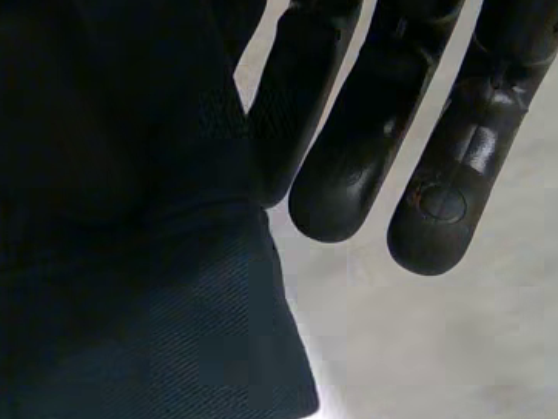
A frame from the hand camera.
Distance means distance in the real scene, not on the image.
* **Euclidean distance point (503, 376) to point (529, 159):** 20.1cm
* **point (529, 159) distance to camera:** 55.5cm
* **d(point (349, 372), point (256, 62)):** 33.6cm
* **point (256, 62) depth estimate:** 64.6cm
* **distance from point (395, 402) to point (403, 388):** 1.7cm
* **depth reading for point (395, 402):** 60.6cm
